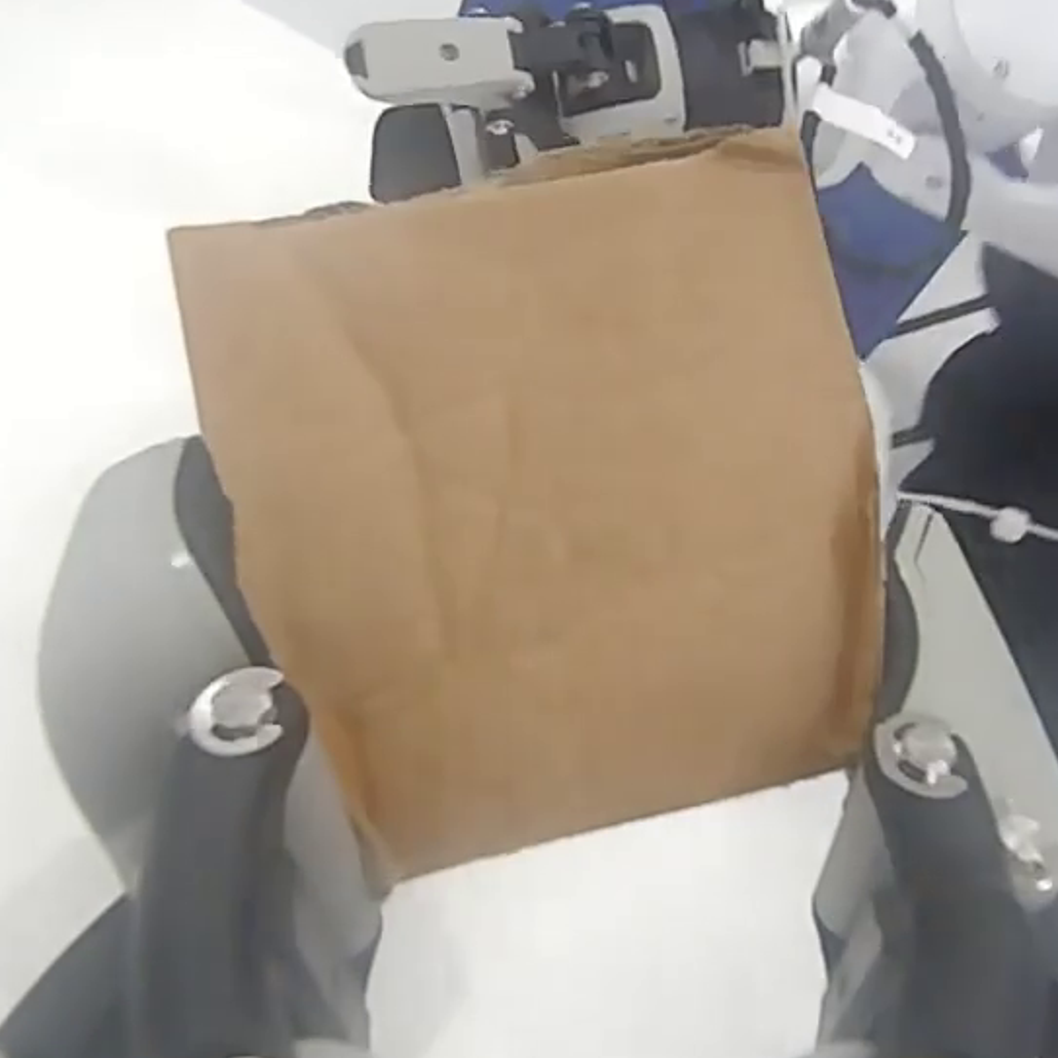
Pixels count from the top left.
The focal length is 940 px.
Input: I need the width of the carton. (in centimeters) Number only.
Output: 8.0
